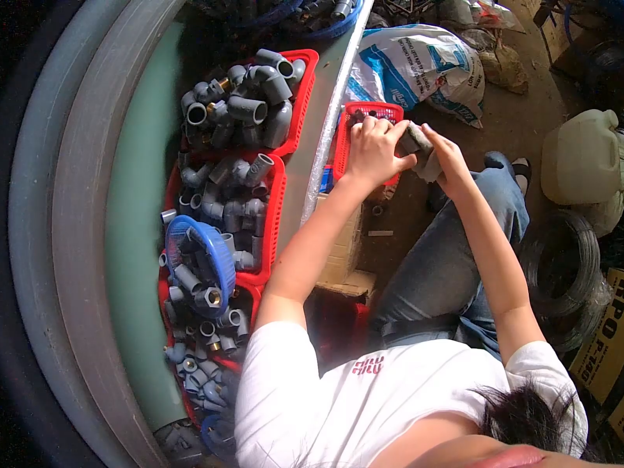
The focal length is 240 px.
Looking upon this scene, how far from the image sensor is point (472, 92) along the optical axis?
0.68 meters

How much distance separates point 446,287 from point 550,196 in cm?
100.2

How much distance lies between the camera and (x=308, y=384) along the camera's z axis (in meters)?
0.22

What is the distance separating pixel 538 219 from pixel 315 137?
1.13 m

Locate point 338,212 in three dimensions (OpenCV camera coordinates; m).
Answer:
(0.040, -0.032, 0.358)

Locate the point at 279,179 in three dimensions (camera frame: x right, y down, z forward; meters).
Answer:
(-0.049, -0.079, 0.346)

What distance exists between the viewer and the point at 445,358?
0.25 metres

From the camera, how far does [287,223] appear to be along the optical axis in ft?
1.35

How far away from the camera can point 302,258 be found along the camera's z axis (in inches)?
13.90

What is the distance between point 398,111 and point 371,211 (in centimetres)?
45.4

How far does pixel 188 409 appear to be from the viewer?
21.04 inches

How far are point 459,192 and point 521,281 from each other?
181mm

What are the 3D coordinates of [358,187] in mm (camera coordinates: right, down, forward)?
(70, -71, 356)

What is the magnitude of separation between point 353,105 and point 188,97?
21.94 inches

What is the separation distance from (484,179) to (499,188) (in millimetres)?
39

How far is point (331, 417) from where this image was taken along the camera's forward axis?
0.18 meters

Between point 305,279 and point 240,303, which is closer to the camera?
point 305,279

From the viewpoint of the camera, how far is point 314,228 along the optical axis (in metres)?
0.36

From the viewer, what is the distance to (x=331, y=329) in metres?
0.80
